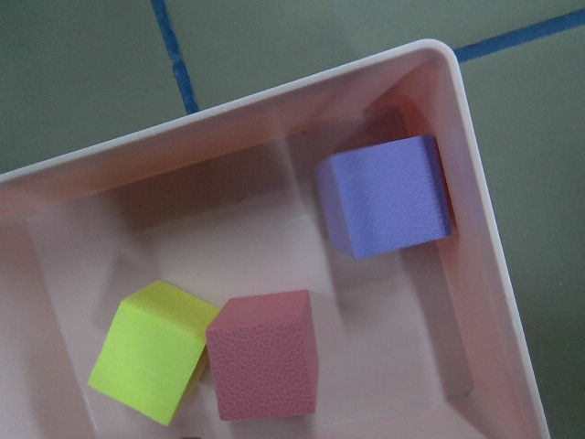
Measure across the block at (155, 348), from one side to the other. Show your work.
True size ≈ 6.6 cm
Edges: (110, 327), (202, 371)
Size in pixels = √((202 − 110)² + (371 − 327)²) = 102 px
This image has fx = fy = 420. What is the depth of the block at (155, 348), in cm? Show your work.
Distance from the camera = focal length × true size ÷ size in pixels = 420 × 6.6 ÷ 102 = 27.2 cm
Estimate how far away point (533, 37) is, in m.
0.288
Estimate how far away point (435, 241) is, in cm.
30.7
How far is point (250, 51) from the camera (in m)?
0.308
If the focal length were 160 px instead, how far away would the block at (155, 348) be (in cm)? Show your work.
Distance from the camera = focal length × true size ÷ size in pixels = 160 × 6.6 ÷ 102 = 10.4 cm
